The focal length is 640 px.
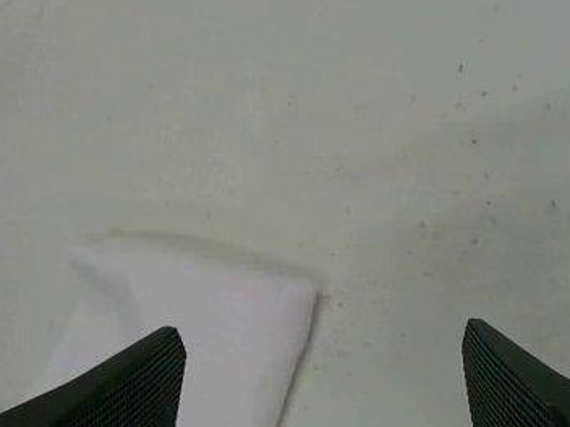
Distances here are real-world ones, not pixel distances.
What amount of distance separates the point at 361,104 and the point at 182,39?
0.175 meters

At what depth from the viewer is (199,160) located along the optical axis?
1.283 feet

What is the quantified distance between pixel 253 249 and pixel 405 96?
111 millimetres

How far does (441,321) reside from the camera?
0.844 feet

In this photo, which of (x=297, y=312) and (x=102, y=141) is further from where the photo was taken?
(x=102, y=141)

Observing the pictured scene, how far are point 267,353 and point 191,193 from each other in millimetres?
124

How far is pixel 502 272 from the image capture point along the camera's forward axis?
0.248 metres

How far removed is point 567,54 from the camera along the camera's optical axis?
10.34 inches

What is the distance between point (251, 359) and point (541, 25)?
20.2 centimetres

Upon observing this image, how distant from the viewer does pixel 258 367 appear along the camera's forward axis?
30.2 centimetres

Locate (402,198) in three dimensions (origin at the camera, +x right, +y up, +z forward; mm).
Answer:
(54, 7, 291)

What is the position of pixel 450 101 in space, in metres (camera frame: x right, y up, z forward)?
(0.077, 0.052, 0.292)

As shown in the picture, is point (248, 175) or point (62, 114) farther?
point (62, 114)

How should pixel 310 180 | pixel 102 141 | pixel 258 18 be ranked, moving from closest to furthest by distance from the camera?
pixel 310 180
pixel 258 18
pixel 102 141

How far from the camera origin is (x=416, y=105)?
303mm

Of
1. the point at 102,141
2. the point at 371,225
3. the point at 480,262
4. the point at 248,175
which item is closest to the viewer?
the point at 480,262

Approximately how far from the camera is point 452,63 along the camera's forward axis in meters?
0.299

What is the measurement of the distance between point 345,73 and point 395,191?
81 mm

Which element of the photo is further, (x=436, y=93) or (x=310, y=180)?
(x=310, y=180)

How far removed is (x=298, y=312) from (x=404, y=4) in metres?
0.167

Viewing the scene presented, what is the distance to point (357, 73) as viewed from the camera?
1.100 ft

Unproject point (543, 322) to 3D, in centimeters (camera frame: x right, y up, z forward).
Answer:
(9.8, -4.1, 23.1)

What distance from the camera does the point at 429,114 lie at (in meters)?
0.297
